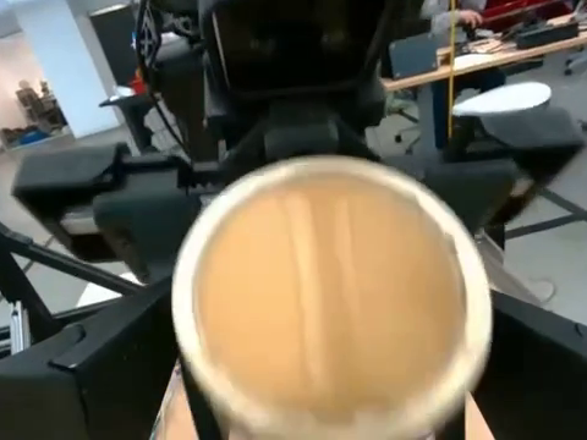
In this picture, how far from the camera is the surface at <47, 110>?
Looks like 4.711m.
Compute the depth of the lid seen at <332, 292> in camera coordinates.
0.084m, roughly.
Depth to the surface at <435, 103>, please.
The surface at <435, 103> sits about 2.374m away.
What distance separates the surface at <344, 362> from the camera?
Depth: 0.081m.
Give the range difference of the surface at <581, 205> relative to the surface at <259, 131>.
Around 1.953m deeper.
What is the true 3D distance from the lid seen at <332, 292> to the surface at <47, 110>?
Best guess: 5.724m.
How much distance separates the camera from the surface at <390, 205>?
It's 0.084m away.
